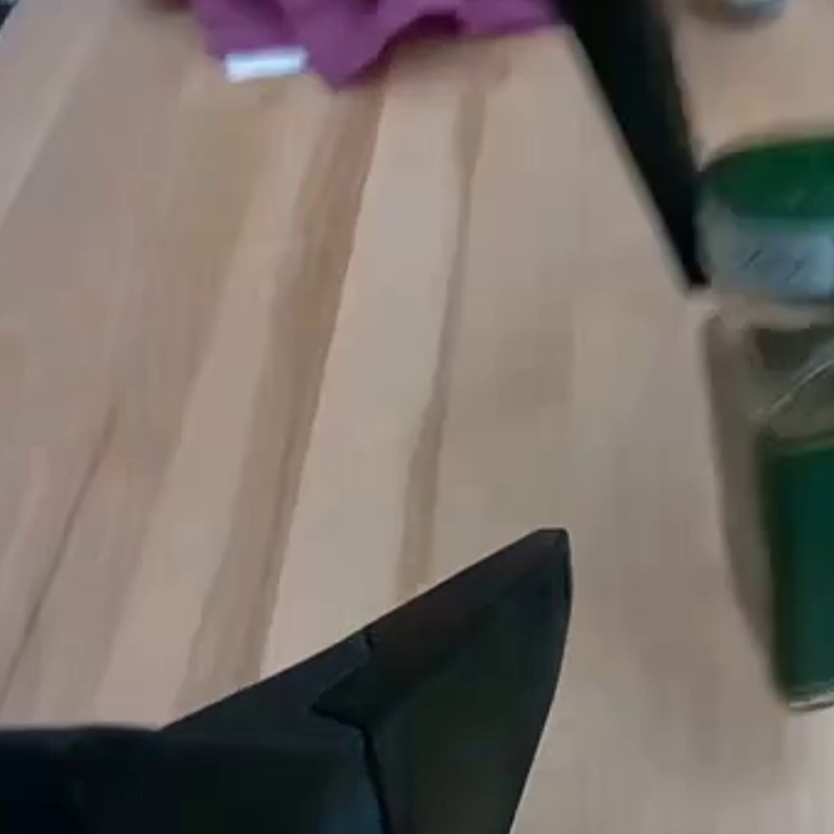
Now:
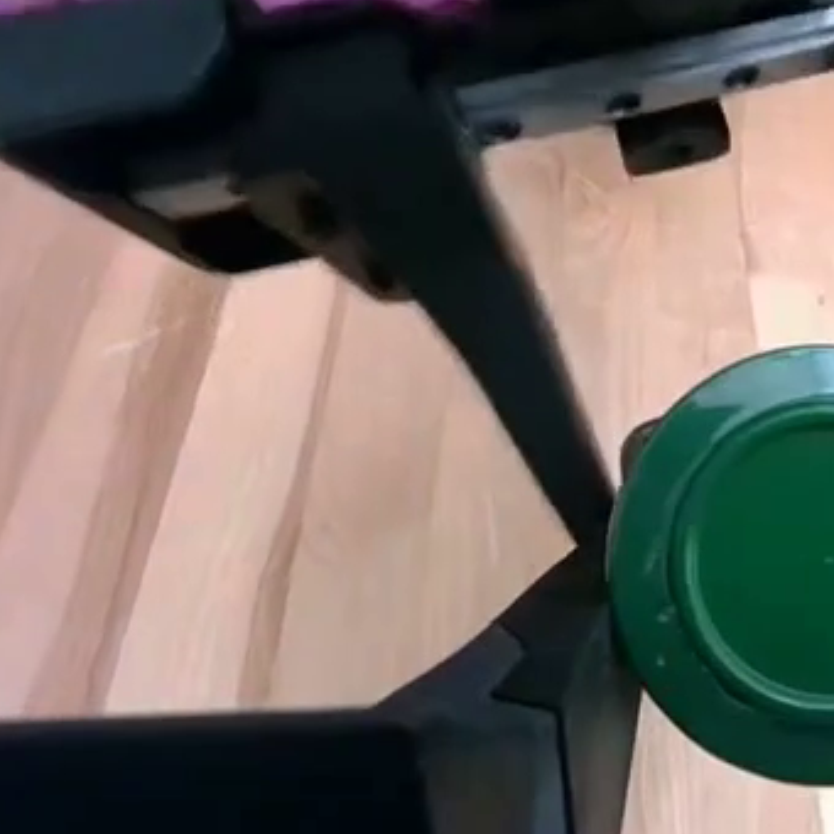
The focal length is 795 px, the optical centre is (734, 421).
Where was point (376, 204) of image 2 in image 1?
moved
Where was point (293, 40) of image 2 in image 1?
moved
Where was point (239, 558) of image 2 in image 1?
[390, 445]
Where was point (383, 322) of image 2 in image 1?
[509, 222]
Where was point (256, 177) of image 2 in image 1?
moved
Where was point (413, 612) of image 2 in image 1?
[559, 493]
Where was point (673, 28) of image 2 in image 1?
moved
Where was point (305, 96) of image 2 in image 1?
moved
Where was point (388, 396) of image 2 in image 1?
[519, 291]
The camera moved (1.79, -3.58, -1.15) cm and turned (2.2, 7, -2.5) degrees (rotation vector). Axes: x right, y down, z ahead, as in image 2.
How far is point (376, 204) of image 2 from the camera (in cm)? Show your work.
Same point in image 1: it moved, so can't triangulate
Depth ≈ 10.4 cm
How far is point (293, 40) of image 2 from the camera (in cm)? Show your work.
Same point in image 1: it moved, so can't triangulate
Depth ≈ 10.2 cm
